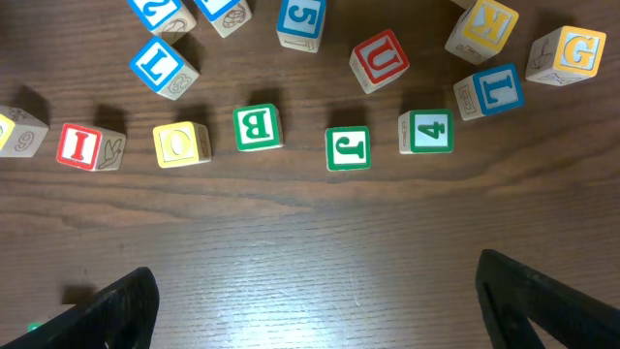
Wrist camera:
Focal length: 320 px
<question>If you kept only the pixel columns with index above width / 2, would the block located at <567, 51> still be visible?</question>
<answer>Yes.</answer>
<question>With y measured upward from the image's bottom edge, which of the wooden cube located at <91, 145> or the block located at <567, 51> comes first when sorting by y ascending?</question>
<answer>The wooden cube.</answer>
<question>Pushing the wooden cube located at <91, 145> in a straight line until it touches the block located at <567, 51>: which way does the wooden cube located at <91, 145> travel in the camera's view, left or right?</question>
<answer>Right.</answer>
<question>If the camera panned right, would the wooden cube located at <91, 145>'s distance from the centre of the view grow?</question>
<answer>Yes.</answer>
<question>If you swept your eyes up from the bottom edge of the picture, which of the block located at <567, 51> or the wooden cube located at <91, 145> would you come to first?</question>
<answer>The wooden cube.</answer>
